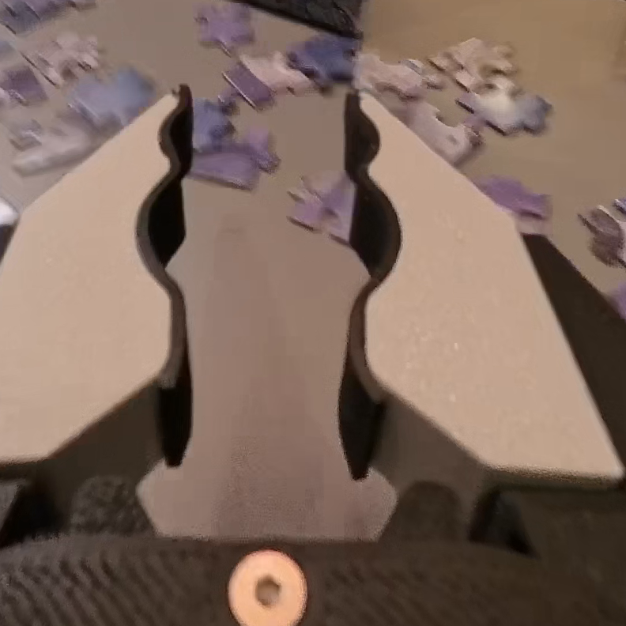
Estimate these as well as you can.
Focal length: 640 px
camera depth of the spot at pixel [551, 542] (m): 0.066
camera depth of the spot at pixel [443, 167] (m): 0.105
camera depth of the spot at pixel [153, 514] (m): 0.180
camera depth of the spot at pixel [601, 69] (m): 0.284
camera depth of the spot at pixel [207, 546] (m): 0.059
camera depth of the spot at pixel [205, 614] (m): 0.056
